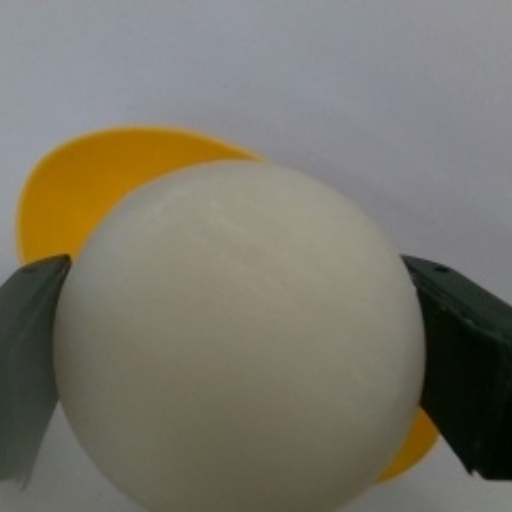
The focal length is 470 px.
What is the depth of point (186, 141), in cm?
13.8
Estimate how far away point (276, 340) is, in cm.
7.1
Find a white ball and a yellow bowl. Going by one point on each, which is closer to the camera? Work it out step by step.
White ball: at (242, 346), depth ≈ 7.1 cm
Yellow bowl: at (112, 158), depth ≈ 14.5 cm
Compare the depths: 7.1 < 14.5
Closer to the camera: white ball
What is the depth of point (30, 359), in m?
0.07
